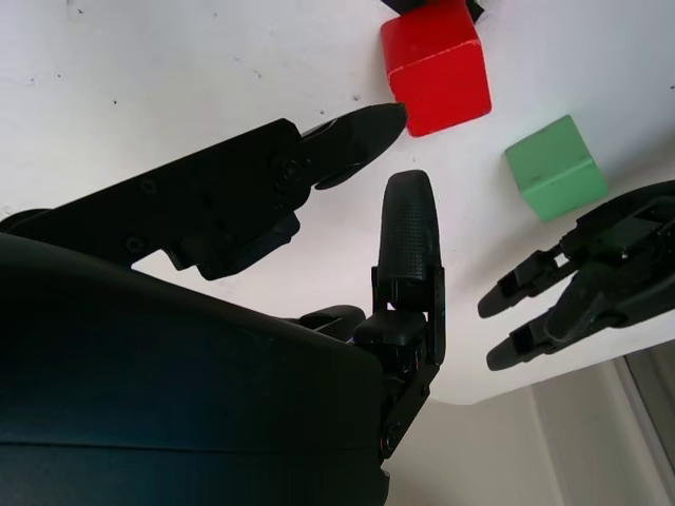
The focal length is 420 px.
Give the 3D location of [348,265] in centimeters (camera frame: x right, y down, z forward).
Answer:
(0.2, 1.2, 44.3)

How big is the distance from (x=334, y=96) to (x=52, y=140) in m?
0.210

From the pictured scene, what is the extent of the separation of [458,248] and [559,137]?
0.157 meters

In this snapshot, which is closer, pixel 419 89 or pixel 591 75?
pixel 419 89

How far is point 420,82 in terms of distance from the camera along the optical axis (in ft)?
0.680

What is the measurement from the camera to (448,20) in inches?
8.08

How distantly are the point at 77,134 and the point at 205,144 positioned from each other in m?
0.089

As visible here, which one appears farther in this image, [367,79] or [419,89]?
[367,79]

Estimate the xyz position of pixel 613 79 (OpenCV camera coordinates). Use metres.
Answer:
(0.171, -0.112, 0.263)

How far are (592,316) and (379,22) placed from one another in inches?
8.26

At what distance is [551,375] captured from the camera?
76.6cm

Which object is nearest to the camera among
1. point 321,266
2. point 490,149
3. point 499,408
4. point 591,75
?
point 591,75

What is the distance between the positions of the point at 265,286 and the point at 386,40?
319mm

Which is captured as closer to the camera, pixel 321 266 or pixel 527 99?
pixel 527 99

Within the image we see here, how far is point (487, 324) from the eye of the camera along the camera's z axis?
0.571 m

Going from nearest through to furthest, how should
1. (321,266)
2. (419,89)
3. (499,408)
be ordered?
(419,89), (321,266), (499,408)

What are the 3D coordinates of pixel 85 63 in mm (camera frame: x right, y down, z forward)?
(-159, -116, 251)

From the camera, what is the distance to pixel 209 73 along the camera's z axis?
258mm

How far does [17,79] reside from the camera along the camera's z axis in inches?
10.18

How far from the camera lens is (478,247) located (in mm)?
418

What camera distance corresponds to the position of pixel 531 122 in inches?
11.48

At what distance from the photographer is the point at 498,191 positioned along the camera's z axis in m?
0.350

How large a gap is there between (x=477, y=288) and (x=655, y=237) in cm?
25.3
